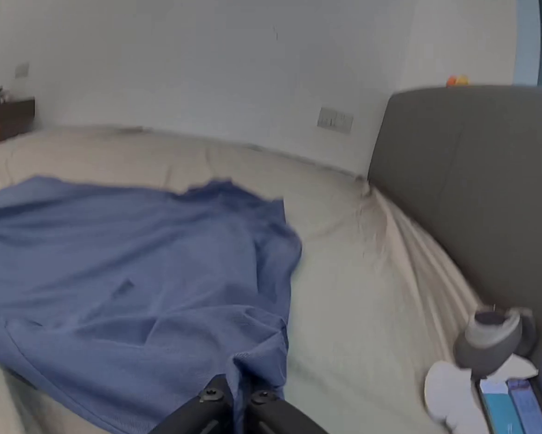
Give the depth of the point at (x=152, y=138) relative to the camera.
(A) 2.078m
(B) 7.265m
(C) 3.885m
(D) 1.111m
(D) 1.111m
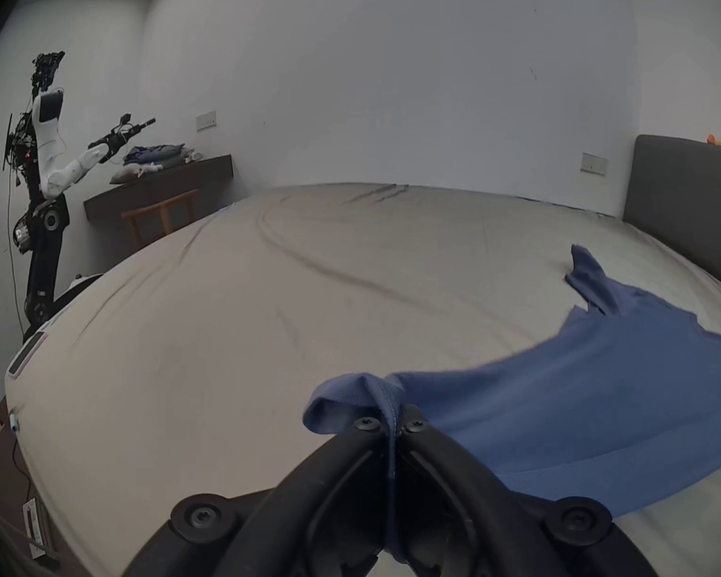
Give the depth of the point at (x=533, y=204) relative to the camera.
(A) 3.019m
(B) 1.725m
(C) 0.563m
(D) 0.985m
(D) 0.985m
